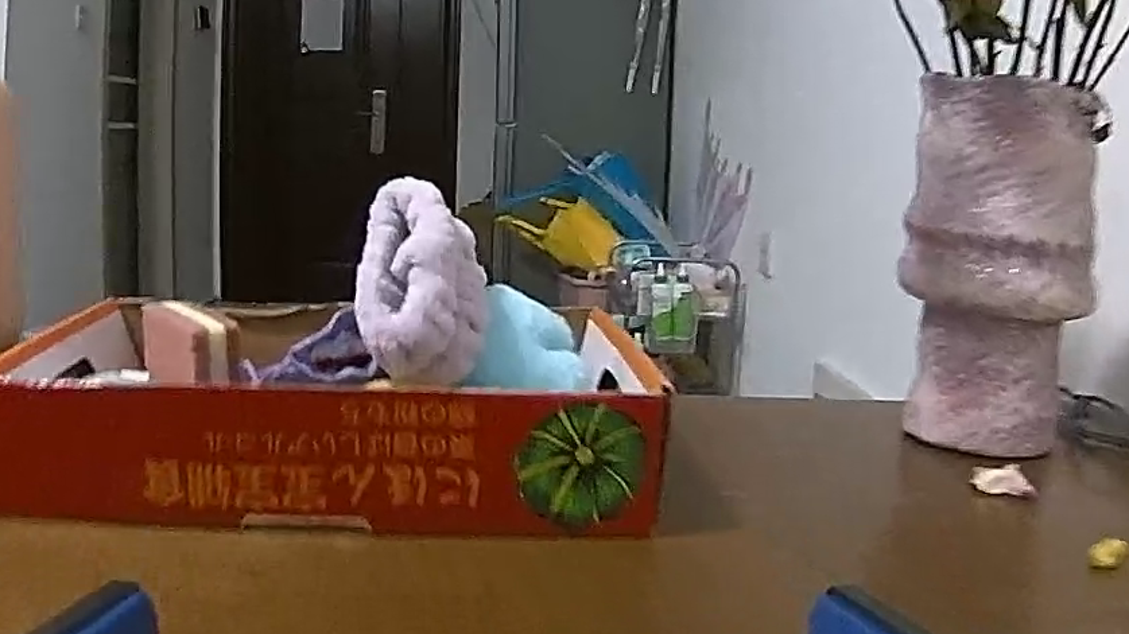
Input: Would nudging the camera leftward bring the pink vase closer to the middle of the view?
Output: no
Input: If this photo were printed on thin paper and viewed through the back against a light, would the lilac fuzzy twist appear to the right or left of the pink vase?
Output: right
Input: Taking the top-left corner as the origin, which would have the minimum y pixel coordinate, the fluffy light-blue plush toy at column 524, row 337 or the pink vase?
Output: the pink vase
Input: If a horizontal line sweeps down the photo from its top edge, which would it touch first, the pink vase or the fluffy light-blue plush toy?
Output: the pink vase
